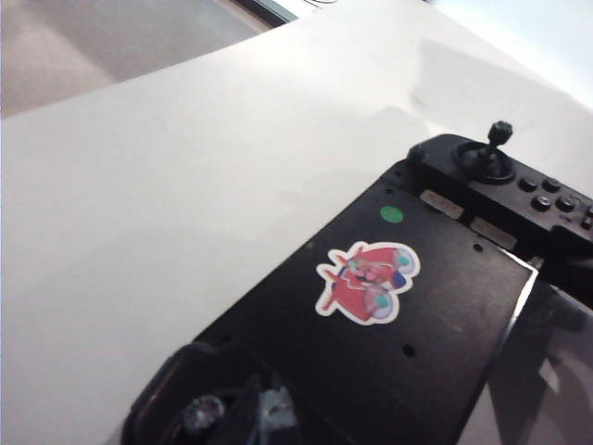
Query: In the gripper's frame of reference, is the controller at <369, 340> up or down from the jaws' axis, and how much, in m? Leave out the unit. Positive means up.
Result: -0.025
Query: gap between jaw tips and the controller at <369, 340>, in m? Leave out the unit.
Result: 0.058
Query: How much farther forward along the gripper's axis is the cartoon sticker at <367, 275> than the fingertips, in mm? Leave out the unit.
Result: 67
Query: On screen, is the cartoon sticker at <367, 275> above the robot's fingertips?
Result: yes
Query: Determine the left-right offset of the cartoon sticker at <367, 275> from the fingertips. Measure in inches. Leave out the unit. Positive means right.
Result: 1.3
